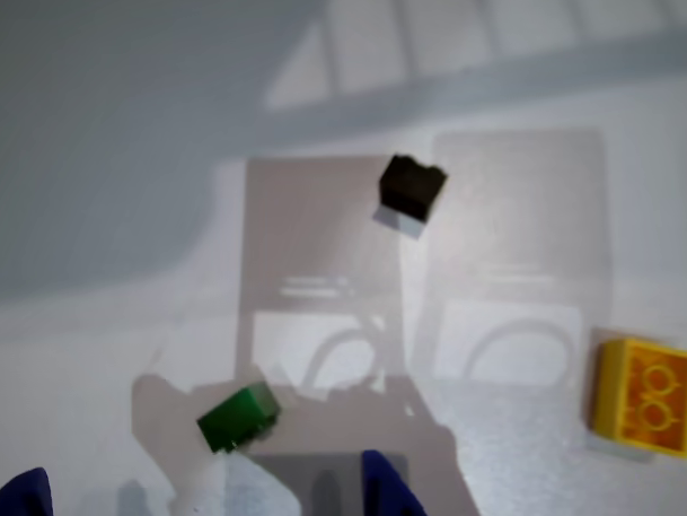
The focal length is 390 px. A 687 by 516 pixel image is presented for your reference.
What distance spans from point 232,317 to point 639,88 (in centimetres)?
16.2

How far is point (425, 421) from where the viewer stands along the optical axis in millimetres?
125

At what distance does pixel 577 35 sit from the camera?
13.9cm

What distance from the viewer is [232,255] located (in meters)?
0.149

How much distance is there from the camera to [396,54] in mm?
152

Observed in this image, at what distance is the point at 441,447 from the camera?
123 mm

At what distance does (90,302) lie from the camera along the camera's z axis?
6.23 inches

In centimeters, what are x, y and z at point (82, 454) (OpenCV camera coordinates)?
(-9.7, 7.3, 14.6)

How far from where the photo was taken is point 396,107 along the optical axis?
0.487 feet

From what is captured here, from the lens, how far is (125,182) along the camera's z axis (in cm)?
16.5

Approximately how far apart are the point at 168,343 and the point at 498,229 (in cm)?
12.6

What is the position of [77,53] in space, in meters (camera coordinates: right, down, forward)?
(-0.127, -0.097, 0.185)

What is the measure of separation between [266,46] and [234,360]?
0.418ft

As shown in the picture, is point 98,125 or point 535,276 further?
point 98,125

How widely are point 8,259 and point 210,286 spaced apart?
9.9cm

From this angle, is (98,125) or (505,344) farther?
(98,125)
